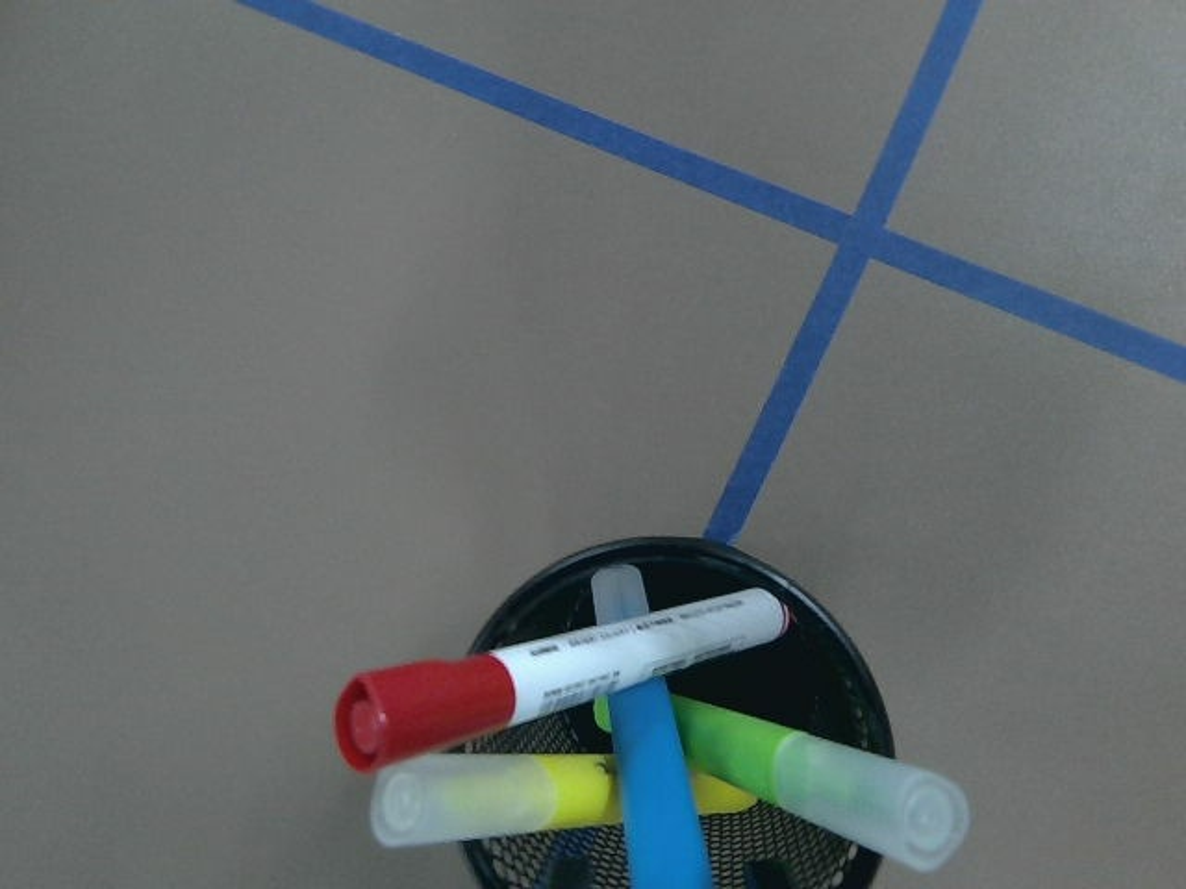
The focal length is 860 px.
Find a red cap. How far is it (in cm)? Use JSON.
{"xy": [404, 712], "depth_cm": 12.5}
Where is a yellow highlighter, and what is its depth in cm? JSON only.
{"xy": [438, 797], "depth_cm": 14.2}
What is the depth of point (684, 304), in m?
0.27
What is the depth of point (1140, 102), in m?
0.26
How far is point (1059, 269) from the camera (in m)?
0.26
